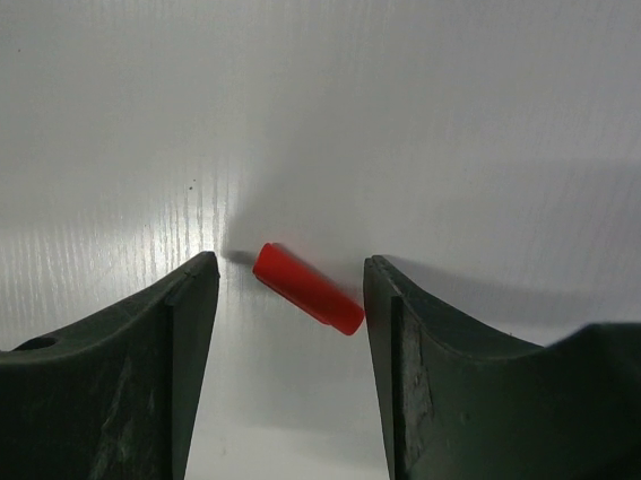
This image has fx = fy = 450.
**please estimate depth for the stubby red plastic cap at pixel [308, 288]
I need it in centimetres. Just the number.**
14.9

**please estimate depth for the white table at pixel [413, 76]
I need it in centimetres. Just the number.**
13.0

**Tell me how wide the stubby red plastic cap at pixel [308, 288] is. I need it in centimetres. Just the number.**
1.3

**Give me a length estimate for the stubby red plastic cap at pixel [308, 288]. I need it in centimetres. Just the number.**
4.2

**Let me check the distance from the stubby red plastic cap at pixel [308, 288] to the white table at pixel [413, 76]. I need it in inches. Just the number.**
3.0

